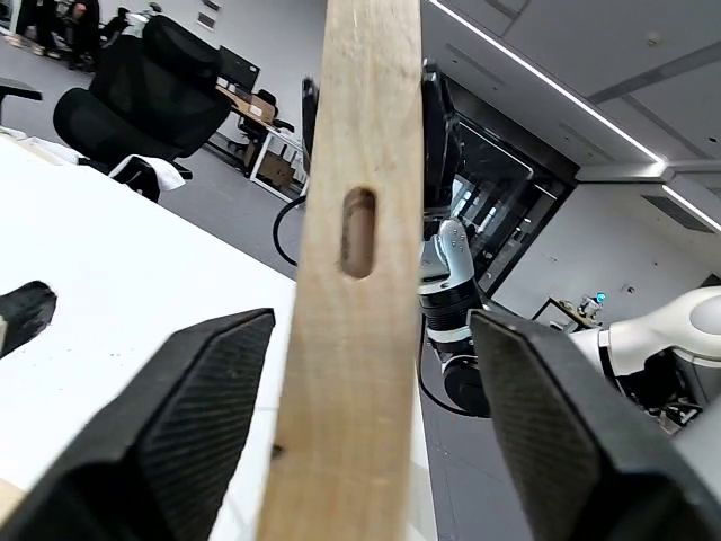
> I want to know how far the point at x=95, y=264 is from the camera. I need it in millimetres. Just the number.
407
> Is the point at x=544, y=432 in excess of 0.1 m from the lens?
no
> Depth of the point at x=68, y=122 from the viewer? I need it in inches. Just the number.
46.0
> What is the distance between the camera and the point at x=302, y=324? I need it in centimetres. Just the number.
8.6
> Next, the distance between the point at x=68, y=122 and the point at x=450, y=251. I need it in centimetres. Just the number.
150.9
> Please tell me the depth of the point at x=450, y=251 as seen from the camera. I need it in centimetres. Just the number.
31.2
